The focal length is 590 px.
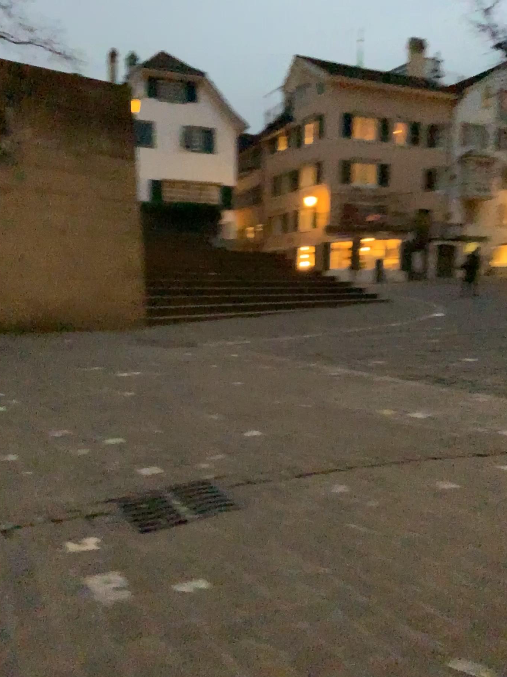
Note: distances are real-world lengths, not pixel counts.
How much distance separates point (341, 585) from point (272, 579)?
21 centimetres

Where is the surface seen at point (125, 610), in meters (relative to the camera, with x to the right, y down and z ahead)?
(-0.35, 0.74, 1.64)

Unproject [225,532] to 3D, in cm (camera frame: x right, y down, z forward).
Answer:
(-10, 72, 222)

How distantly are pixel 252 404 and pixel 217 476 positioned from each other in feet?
4.48

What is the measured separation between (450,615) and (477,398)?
10.1 ft

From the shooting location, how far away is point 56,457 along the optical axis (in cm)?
308

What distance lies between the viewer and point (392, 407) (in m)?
4.17

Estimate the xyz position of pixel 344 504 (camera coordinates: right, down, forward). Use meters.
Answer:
(0.38, 0.68, 2.45)

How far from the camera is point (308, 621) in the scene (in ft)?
5.11

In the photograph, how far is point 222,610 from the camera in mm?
1620

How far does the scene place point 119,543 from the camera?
2.13m

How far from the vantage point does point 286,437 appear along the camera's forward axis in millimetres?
3477

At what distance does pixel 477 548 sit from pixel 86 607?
1249mm

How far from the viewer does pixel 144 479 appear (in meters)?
2.83

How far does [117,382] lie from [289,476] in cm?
230

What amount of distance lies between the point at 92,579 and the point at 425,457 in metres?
1.87

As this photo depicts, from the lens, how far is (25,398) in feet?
13.7

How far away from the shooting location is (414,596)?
167 centimetres
